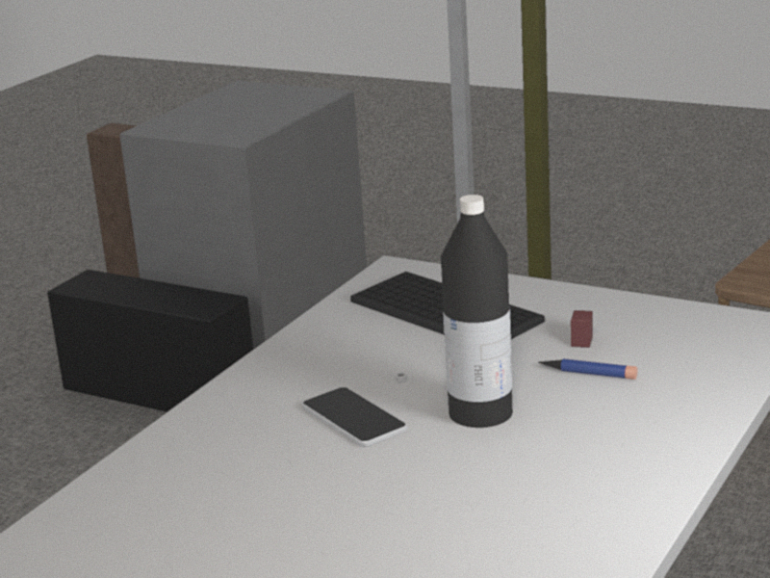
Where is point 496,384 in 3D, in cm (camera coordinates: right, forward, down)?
(14.8, 194.0, 12.7)

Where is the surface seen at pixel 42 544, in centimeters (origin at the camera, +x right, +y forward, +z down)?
(-41.3, 176.2, 30.9)

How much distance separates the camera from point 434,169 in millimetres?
5950

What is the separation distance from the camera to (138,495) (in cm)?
185.4

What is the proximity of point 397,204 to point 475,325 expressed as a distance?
12.144 feet

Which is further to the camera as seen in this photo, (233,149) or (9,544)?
(233,149)

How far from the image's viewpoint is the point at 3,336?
4673mm

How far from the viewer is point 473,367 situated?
1926 mm

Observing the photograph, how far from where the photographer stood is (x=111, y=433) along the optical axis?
4.017m

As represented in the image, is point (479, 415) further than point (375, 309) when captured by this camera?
No

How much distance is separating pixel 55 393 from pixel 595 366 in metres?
2.544

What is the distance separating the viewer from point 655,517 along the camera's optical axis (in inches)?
68.12

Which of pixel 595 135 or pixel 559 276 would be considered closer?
pixel 559 276

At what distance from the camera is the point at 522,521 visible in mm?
1741

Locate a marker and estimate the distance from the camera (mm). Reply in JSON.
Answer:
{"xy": [593, 368], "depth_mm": 2072}

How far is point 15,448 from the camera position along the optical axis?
397.5 centimetres

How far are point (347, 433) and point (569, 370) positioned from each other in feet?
1.144

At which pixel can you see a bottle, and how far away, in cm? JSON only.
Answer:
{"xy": [476, 321], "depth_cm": 189.9}

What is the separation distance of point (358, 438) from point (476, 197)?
1.168 feet
